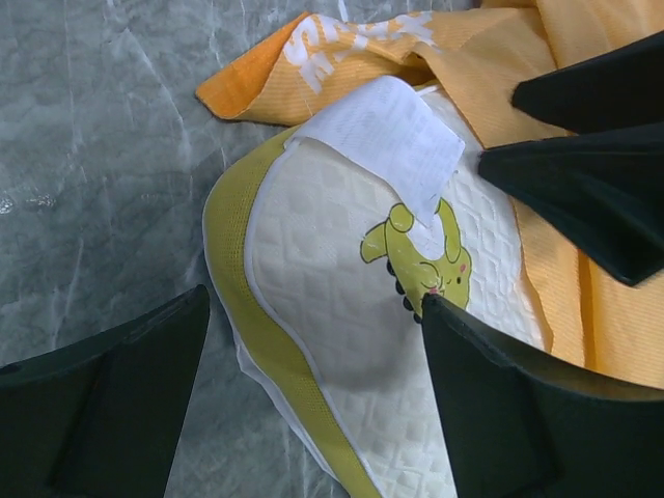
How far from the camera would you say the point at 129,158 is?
0.592ft

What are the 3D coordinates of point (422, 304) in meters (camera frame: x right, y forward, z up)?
(0.035, 0.153, -0.020)

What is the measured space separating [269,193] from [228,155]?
0.249 ft

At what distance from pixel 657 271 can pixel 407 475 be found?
12.9cm

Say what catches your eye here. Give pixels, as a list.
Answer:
- yellow band (223,239)

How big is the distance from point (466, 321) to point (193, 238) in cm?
13.9

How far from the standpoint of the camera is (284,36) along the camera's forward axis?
0.211 metres

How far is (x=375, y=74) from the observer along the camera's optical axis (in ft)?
0.774

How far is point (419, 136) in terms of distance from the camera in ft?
0.557

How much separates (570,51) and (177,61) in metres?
0.222

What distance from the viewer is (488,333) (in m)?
0.102

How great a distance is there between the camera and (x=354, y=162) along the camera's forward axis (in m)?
0.150

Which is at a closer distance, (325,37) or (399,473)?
(399,473)

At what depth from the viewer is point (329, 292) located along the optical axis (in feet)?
0.479

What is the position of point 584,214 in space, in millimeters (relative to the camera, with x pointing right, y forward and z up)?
(104, 165, 15)

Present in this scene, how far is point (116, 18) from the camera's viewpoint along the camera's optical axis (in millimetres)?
175

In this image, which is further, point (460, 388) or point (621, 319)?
point (621, 319)
